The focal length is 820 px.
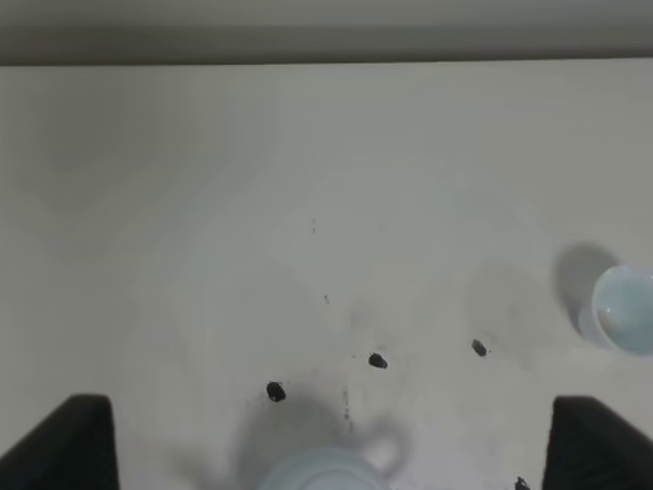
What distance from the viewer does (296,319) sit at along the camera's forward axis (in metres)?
0.482

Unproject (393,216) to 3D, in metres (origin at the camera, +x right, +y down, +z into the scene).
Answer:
(0.043, -0.018, 0.521)

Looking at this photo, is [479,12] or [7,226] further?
[479,12]

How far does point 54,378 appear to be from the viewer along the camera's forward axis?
43.3 centimetres

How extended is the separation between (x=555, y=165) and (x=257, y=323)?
0.243 meters

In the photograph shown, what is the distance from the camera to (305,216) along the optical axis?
0.503 m

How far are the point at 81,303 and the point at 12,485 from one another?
36.9 cm

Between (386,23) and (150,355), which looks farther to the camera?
(386,23)

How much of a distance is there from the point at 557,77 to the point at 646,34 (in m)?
0.150

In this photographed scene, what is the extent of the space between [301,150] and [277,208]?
43mm

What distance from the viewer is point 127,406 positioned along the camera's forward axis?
17.32 inches

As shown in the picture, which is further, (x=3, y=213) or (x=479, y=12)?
(x=479, y=12)

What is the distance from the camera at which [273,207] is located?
498 millimetres

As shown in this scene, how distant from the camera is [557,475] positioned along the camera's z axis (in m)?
0.118

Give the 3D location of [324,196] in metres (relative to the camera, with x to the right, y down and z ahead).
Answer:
(-0.001, -0.030, 0.511)

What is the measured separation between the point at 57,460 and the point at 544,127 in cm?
52.6

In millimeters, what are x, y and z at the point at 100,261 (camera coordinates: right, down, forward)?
(-126, 9, 458)

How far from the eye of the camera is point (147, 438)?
438mm

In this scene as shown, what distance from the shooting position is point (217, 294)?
0.472 meters

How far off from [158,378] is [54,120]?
6.34 inches

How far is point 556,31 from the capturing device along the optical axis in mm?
656
